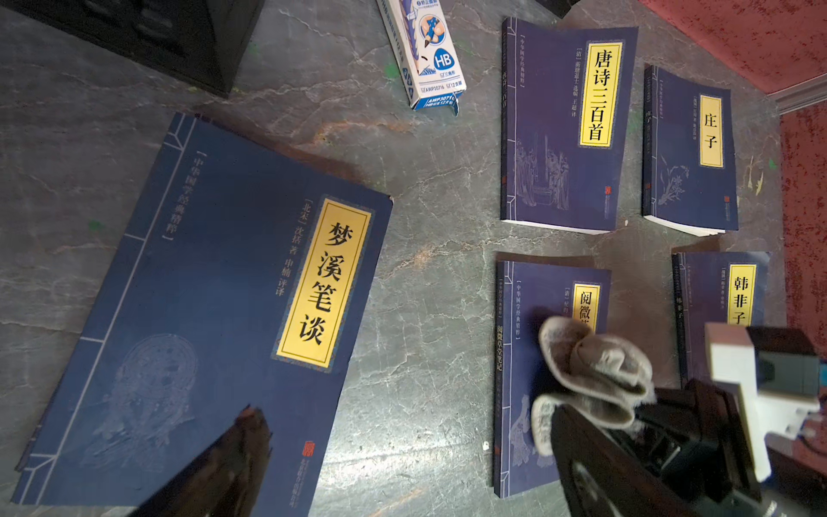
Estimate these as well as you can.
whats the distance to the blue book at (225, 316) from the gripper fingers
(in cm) 12.4 cm.
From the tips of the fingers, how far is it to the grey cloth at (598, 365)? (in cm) 21.3 cm.
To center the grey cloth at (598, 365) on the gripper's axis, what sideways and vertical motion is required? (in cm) Right: 15.4 cm, then down: 9.3 cm.
